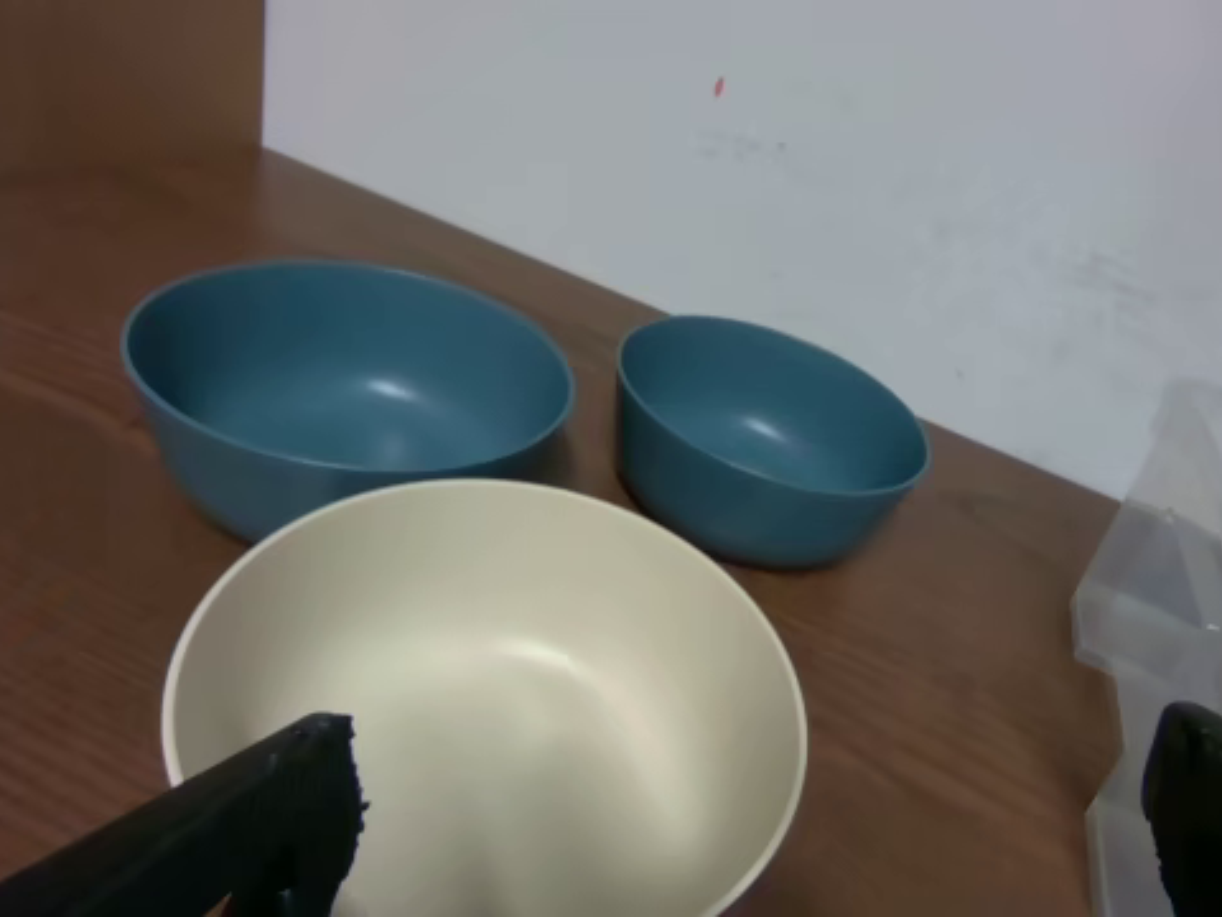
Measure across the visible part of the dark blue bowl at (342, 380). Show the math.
True size ≈ 16.0 cm
Edges: (150, 424), (541, 332)
Size in the image = sqrt((541 - 150)^2 + (424 - 332)^2) = 402 px
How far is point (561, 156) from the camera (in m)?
0.595
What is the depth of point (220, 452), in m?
0.278
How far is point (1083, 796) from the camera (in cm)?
34.7
